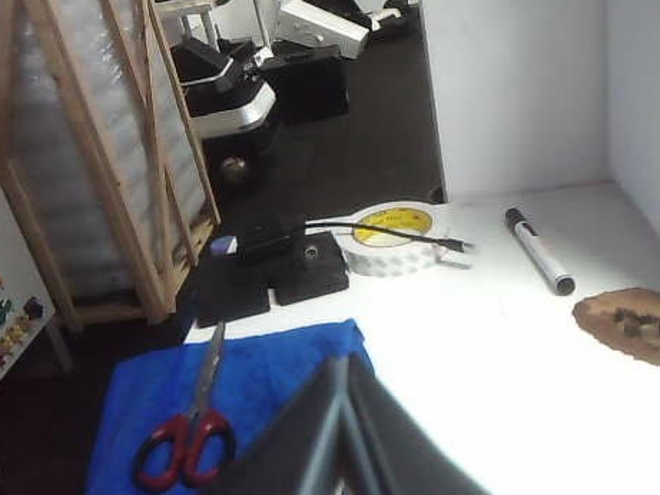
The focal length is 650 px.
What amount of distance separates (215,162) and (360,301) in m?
2.398

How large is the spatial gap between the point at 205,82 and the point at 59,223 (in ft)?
3.391

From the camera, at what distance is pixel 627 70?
1.978 feet

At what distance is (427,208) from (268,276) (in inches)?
7.40

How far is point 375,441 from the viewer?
7.7 centimetres

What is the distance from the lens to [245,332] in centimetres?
60.8

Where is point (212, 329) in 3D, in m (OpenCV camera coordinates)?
(-0.110, 0.077, 0.613)

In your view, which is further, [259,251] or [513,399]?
[259,251]

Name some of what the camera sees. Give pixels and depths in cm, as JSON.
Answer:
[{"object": "blue cloth", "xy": [256, 372], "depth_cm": 51.3}]

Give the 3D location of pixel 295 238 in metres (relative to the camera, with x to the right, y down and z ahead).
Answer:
(-0.035, -0.010, 0.657)

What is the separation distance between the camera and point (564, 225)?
0.652 metres

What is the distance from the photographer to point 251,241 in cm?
65.7

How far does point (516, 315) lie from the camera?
1.792 ft

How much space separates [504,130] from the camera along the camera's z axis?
71.1cm

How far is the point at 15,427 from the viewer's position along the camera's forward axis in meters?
1.754

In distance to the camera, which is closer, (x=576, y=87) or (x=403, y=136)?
(x=576, y=87)

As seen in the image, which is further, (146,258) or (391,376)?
(146,258)

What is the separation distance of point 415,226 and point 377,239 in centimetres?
4.4
